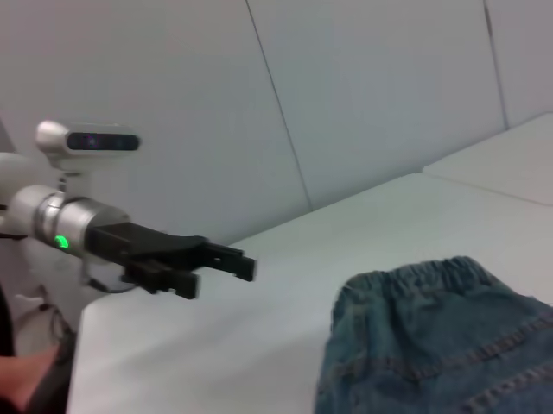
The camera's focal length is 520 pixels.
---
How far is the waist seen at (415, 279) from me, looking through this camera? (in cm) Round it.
~43 cm
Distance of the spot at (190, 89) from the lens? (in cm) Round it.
~79 cm
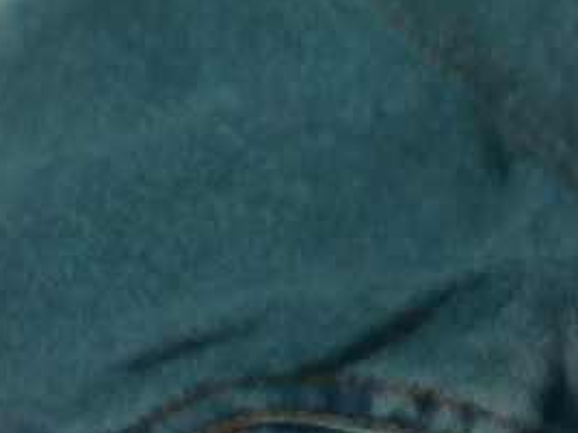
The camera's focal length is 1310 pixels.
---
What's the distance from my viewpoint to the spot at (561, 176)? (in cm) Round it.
~26 cm
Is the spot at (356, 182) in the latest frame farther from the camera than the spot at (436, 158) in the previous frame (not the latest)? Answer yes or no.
no
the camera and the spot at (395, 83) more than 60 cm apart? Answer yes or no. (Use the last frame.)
no
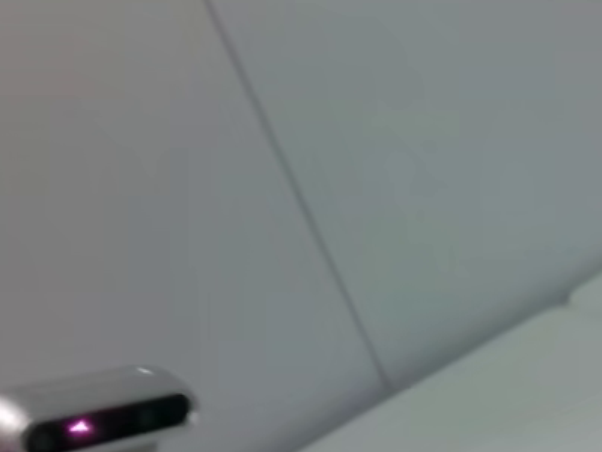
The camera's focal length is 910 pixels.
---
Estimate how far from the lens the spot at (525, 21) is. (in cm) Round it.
~83 cm
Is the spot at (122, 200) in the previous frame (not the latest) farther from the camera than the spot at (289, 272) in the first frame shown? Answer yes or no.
no
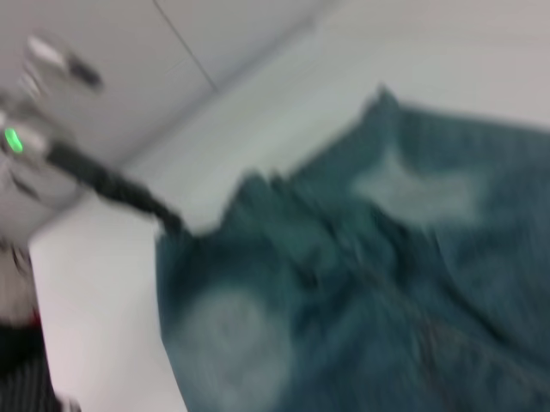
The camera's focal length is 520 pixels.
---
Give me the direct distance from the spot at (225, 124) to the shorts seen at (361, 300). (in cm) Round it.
~49 cm
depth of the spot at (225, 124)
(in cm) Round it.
~79 cm
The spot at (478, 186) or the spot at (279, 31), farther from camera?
the spot at (279, 31)
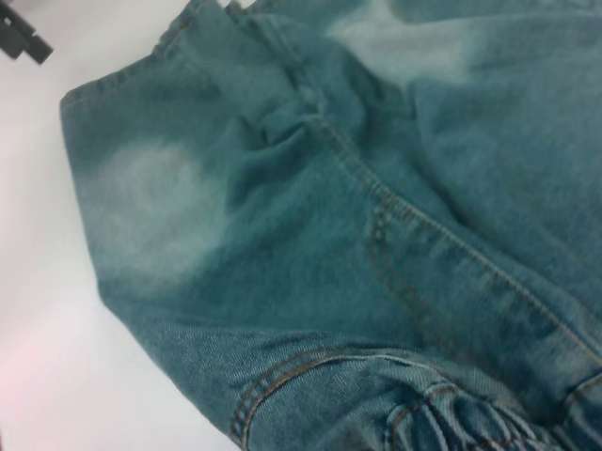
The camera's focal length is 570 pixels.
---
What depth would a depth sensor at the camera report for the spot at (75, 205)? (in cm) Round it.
~43 cm
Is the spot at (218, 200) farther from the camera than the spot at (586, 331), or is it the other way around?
the spot at (218, 200)
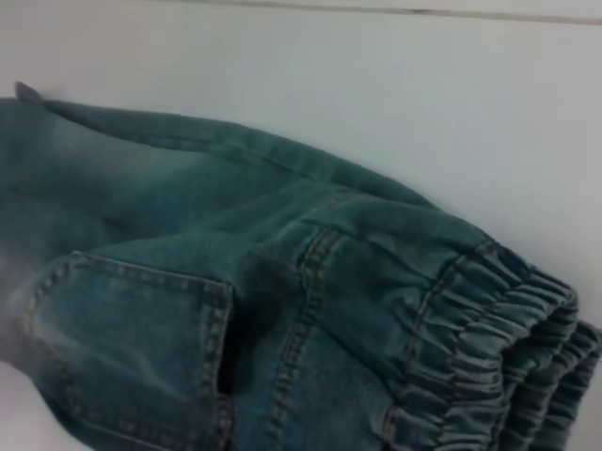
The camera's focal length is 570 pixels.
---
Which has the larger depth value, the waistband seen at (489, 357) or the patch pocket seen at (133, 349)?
the patch pocket
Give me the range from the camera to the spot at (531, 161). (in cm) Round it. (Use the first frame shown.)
~78 cm
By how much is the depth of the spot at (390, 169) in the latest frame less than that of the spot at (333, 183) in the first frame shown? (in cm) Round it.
56 cm
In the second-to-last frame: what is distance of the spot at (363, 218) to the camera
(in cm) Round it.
~30 cm
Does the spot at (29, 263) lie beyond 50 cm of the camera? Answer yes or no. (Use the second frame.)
no
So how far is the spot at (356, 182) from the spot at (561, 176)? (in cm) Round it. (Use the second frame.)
~4 cm
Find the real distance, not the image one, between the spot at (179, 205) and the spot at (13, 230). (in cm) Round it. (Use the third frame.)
~13 cm
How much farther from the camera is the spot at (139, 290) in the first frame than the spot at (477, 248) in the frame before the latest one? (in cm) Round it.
53 cm
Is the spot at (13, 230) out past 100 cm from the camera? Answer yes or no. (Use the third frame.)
no
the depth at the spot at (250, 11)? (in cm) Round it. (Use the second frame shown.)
~30 cm
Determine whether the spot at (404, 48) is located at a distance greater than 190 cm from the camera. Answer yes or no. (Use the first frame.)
no
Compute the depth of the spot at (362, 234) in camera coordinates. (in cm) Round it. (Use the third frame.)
~84 cm
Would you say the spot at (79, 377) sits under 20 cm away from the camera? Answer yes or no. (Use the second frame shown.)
no
